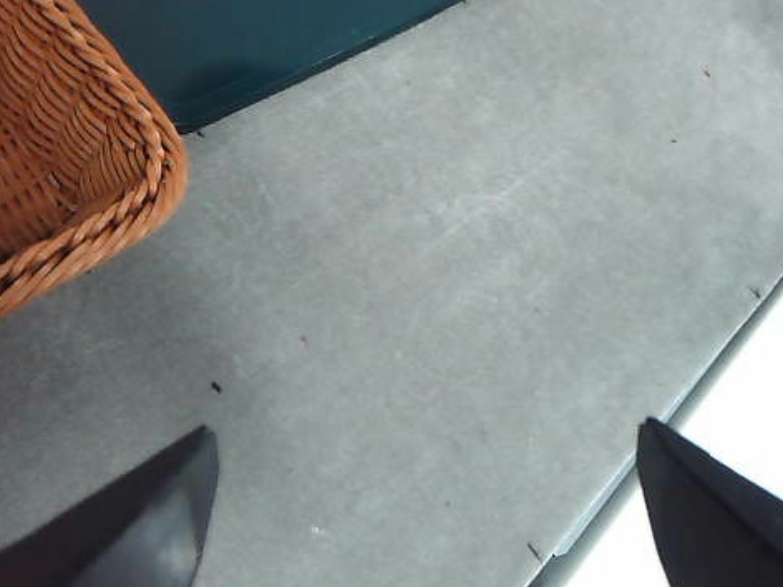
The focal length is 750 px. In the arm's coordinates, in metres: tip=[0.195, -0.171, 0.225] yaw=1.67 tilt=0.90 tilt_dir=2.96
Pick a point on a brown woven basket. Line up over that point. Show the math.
Brown woven basket: pixel (43, 161)
Going straight down, the gripper lands at: (265, 576)
Error right in the image ≈ -0.108 m
Error up in the image ≈ 0.153 m
Image right, in the arm's axes = (cos(yaw), sin(yaw)) = (cos(1.67), sin(1.67)) = (-0.099, 0.995)
Image up, in the arm's axes = (-sin(yaw), cos(yaw)) = (-0.995, -0.099)
Move = error right × image right + error up × image up = -0.108 × (-0.099, 0.995) + 0.153 × (-0.995, -0.099) = (-0.142, -0.123) m
Target = tip + move = (0.195, -0.171) + (-0.142, -0.123) = (0.053, -0.294) m
Length of the move = √((-0.142)² + (-0.123)²) = 0.188 m
Lined up before the move (within 0.02 m)? 0.188 ≥ 0.02, so no
